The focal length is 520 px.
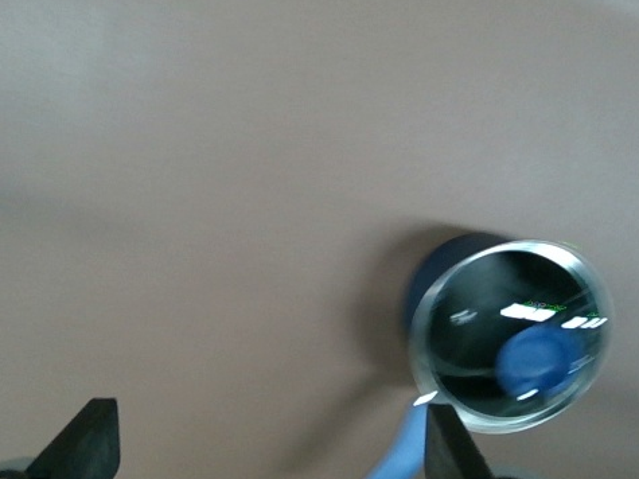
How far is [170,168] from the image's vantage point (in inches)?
19.32

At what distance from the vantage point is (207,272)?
0.512 meters

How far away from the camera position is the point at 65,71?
46.7 cm

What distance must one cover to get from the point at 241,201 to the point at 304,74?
13.3 centimetres

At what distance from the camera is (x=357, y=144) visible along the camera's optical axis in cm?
50.0

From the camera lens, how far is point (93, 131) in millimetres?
478

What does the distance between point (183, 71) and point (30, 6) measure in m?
0.146

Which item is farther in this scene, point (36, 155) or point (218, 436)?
point (218, 436)

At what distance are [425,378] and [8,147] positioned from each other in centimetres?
43.8

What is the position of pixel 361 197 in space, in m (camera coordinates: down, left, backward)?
(-0.041, -0.040, -0.510)

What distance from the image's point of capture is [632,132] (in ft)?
1.703

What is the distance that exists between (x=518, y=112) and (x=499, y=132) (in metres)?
0.026

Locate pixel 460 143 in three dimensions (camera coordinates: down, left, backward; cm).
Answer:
(-9.3, -13.7, -50.8)

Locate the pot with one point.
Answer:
[510,335]

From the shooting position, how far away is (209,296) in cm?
51.6

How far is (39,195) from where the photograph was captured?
0.485m

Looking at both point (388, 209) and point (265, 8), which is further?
point (388, 209)

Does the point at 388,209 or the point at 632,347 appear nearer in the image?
the point at 388,209
